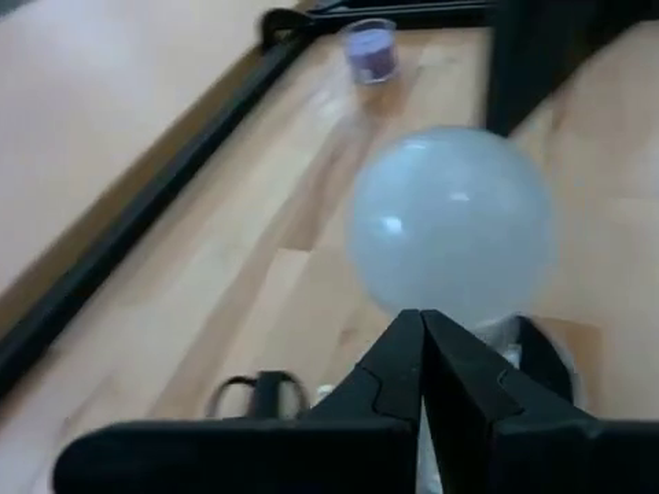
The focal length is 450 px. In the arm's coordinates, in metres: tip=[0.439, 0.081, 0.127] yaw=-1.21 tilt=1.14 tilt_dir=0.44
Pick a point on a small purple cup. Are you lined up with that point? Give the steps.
Small purple cup: pixel (372, 50)
Where the gripper would land if lowered vertically: (451, 489)
Gap right in the image ≈ -0.031 m
Gap up in the image ≈ 0.368 m
Image right, in the arm's axes = (cos(yaw), sin(yaw)) = (cos(-1.21), sin(-1.21)) = (0.353, -0.936)
Image up, in the arm's axes = (-sin(yaw), cos(yaw)) = (0.936, 0.353)
Move = gap right × image right + gap up × image up = -0.031 × (0.353, -0.936) + 0.368 × (0.936, 0.353) = (0.334, 0.159) m
Target = tip + move = (0.439, 0.081) + (0.334, 0.159) = (0.773, 0.240) m
Distance to move = √(0.334² + 0.159²) = 0.370 m
Lined up (within 0.02 m)? 0.370 ≥ 0.02, so no
